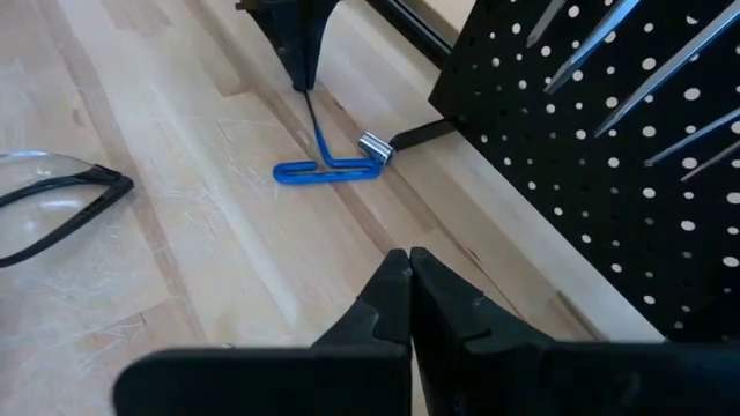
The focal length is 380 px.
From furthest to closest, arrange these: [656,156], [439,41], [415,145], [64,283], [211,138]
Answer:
[439,41]
[415,145]
[211,138]
[656,156]
[64,283]

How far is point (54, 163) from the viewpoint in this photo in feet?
0.722

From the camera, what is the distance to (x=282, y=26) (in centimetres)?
27.7

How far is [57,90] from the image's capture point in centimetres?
25.1

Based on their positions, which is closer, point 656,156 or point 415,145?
point 656,156

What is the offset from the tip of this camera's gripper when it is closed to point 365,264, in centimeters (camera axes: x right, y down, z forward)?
(-1.2, 1.8, 12.7)

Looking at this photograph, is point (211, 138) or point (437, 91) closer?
point (211, 138)

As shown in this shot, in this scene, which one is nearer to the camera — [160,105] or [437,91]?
[160,105]

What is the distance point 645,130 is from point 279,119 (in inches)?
9.48

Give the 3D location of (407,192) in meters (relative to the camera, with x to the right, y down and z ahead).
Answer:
(0.029, -0.010, 0.282)

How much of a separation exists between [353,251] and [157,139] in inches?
5.95

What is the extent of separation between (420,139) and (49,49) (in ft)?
0.935

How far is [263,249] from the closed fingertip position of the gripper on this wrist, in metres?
0.136

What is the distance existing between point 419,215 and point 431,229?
1.4cm

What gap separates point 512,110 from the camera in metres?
0.263

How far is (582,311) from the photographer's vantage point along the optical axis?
0.259 m

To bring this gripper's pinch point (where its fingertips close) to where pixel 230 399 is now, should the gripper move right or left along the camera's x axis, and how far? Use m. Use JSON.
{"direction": "left", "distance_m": 0.023}

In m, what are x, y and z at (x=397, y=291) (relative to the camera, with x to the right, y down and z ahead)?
(0.006, 0.018, 0.077)

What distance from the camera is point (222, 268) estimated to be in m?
0.210

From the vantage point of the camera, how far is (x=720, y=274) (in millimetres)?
202

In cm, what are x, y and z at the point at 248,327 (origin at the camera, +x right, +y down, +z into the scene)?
(-6.3, 6.4, 19.5)

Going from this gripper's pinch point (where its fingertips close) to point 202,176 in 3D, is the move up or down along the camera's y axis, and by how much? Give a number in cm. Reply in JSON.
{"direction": "up", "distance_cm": 3.7}

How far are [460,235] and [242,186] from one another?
156mm

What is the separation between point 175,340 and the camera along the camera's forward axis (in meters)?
0.182

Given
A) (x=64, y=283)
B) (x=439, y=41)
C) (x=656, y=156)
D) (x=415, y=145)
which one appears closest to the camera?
(x=64, y=283)

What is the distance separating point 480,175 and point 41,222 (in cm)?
29.6

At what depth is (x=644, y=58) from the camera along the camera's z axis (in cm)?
19.5
